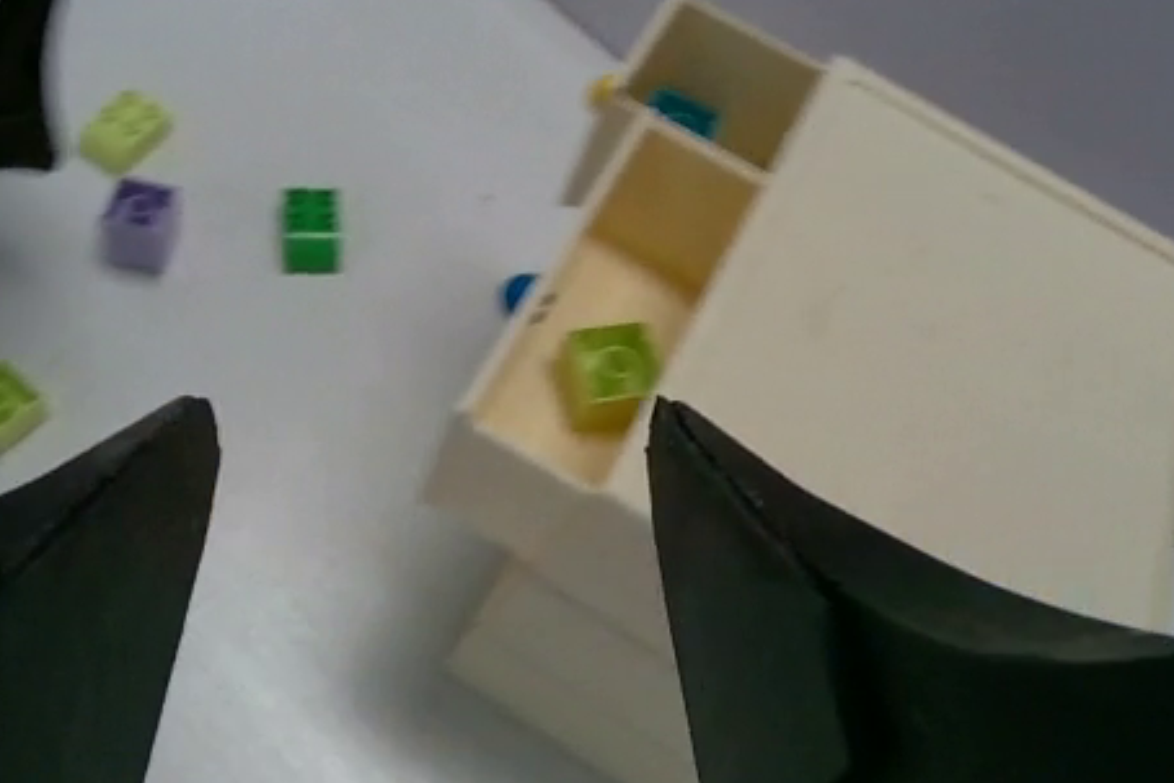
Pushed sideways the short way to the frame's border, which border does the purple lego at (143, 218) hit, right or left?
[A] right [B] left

B

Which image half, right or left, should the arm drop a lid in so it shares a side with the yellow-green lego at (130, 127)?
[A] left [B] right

A

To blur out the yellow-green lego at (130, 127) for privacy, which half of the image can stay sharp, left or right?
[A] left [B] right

B

